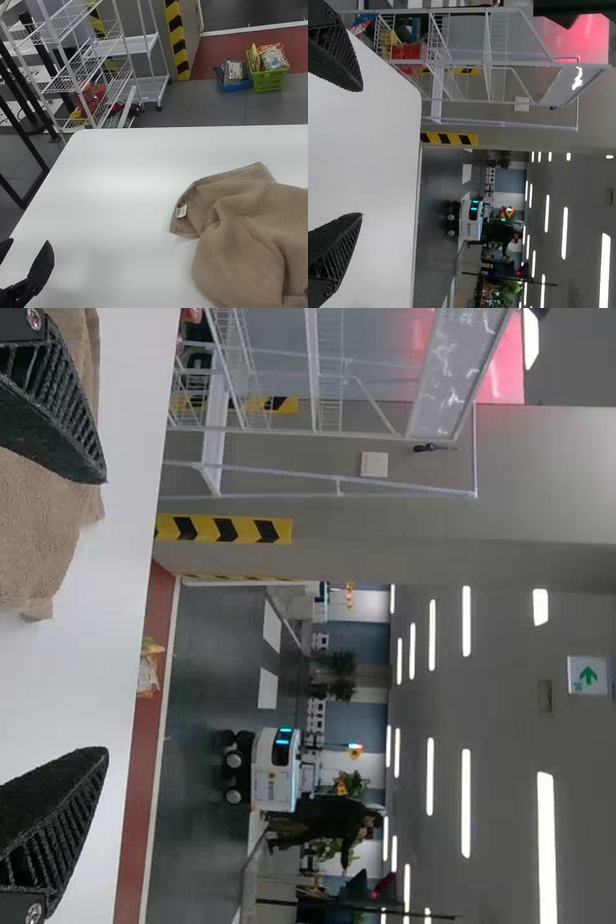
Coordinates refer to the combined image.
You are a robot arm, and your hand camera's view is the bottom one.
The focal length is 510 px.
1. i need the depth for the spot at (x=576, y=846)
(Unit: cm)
Close to 336.9 centimetres.
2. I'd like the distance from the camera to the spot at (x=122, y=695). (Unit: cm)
Roughly 56.9 centimetres from the viewpoint.
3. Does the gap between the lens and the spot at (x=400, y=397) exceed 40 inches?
yes
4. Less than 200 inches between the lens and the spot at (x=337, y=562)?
yes
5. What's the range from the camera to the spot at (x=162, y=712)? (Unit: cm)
Depth: 304.9 centimetres.
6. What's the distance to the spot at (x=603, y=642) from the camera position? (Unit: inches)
Depth: 123.6 inches.
